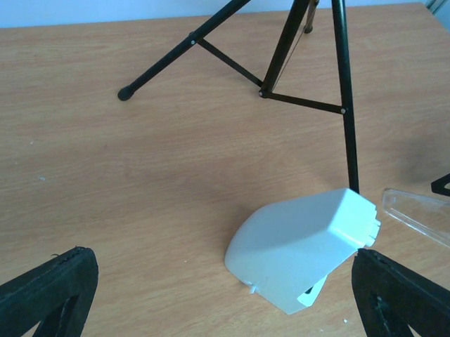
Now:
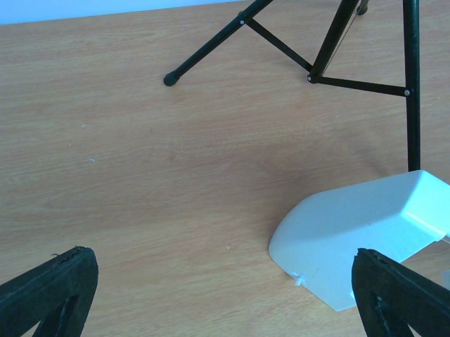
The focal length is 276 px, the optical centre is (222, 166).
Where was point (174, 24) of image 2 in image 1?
[128, 37]
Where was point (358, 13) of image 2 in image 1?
[304, 32]
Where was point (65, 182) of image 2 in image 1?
[11, 203]
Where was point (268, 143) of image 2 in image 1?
[222, 156]
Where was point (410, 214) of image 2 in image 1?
[336, 229]
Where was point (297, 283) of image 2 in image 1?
[251, 291]
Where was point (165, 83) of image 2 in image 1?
[119, 98]
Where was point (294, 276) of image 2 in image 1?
[249, 285]
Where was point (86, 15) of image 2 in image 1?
[33, 24]
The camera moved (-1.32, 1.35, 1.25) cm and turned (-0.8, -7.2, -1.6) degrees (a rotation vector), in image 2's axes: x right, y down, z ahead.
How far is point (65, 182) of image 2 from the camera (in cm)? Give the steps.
In image 1: (11, 203)
Lens distortion: small
With the camera's turn undone = (11, 203) rotated by (0.8, 7.2, 1.6) degrees = (61, 191)
Shift in y = 191 - 182 = 9 px, too small to triangulate
Depth by eye ≈ 36.5 cm
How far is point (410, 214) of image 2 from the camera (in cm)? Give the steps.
In image 1: (336, 229)
Lens distortion: small
With the camera's turn undone = (336, 229) rotated by (0.8, 7.2, 1.6) degrees = (377, 233)
Shift in x = 377 - 410 = -33 px
Pixels from centre = 377 - 222 = 155 px
Depth = (focal length · move right - pixels from centre · move ahead) / shift = (276 · (-1.32) - 155 · 1.25) / (-33) = (-364.32 - 193.75) / (-33) = -558.07 / (-33) = 16.9 cm
